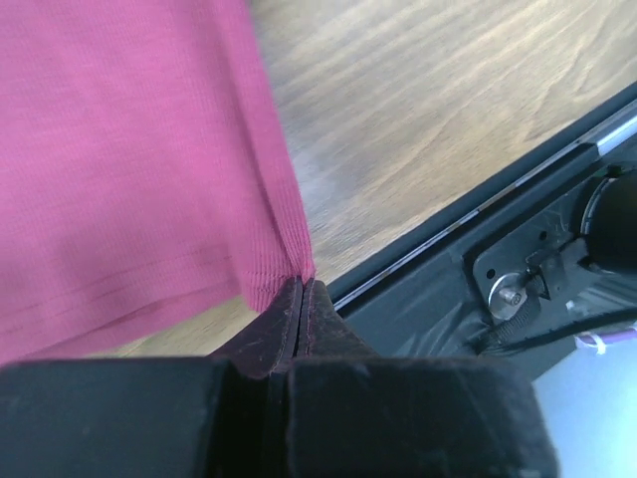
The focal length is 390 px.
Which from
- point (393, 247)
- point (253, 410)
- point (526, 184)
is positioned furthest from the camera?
point (526, 184)

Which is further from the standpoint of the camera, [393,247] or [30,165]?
[393,247]

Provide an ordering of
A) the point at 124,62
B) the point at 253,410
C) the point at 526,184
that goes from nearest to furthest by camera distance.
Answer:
1. the point at 253,410
2. the point at 124,62
3. the point at 526,184

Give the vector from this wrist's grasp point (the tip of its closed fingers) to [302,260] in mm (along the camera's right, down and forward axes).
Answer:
(-3, -9, 30)

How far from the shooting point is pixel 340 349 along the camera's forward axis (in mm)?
80

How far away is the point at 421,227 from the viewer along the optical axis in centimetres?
21.1

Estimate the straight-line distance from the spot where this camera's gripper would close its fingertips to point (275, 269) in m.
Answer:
0.030

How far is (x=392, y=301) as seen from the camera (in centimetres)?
21.5

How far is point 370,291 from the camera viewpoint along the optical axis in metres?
0.213

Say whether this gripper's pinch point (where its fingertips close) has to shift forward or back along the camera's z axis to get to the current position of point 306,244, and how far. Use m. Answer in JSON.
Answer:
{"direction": "forward", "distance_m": 0.032}

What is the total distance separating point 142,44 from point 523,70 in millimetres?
183

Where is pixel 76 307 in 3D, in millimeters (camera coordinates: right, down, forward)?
(-102, 26, 160)

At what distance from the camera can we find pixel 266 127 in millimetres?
166

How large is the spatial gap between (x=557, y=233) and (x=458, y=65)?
118 millimetres

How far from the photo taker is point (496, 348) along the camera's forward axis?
23.7cm

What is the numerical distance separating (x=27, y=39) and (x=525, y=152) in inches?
9.16

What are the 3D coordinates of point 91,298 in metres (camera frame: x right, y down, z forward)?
(-0.096, 0.022, 0.161)

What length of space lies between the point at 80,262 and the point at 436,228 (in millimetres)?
174

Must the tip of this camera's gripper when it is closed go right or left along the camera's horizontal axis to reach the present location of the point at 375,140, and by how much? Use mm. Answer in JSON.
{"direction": "right", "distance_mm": 32}

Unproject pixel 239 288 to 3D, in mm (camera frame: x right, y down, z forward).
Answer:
(-38, 20, 181)

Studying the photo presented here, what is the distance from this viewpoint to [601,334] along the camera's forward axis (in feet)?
0.912

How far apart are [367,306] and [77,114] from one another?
0.157 meters

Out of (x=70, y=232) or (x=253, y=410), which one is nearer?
(x=253, y=410)

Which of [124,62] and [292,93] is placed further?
[292,93]

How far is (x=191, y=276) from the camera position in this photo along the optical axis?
171mm

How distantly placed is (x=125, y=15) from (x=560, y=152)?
0.764ft

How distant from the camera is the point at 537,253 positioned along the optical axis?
0.762 ft
